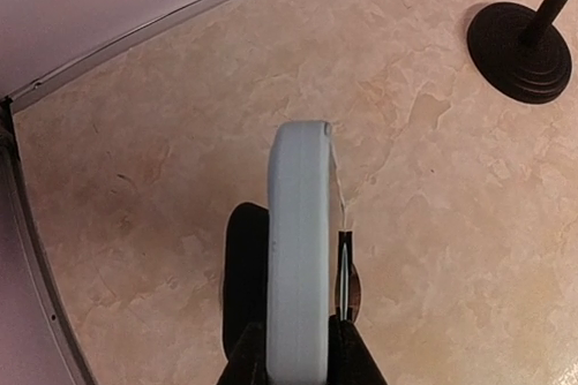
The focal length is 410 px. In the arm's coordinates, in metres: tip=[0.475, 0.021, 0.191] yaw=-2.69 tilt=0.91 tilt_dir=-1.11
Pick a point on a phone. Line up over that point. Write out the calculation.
Phone: at (299, 239)
Where the gripper would land: (299, 336)
Gap right in the image ≈ 0.001 m
Gap up in the image ≈ 0.020 m
Image right, in the arm's axes = (cos(yaw), sin(yaw)) = (cos(-2.69), sin(-2.69)) = (-0.900, -0.436)
Image up, in the arm's axes = (-sin(yaw), cos(yaw)) = (0.436, -0.900)
Move = gap right × image right + gap up × image up = 0.001 × (-0.900, -0.436) + 0.020 × (0.436, -0.900) = (0.008, -0.018) m
Target = tip + move = (0.475, 0.021) + (0.008, -0.018) = (0.483, 0.003) m
Length of the move = √(0.008² + (-0.018)²) = 0.01970 m
Lined up to begin with (within 0.02 m)? 0.01970 < 0.02, so yes
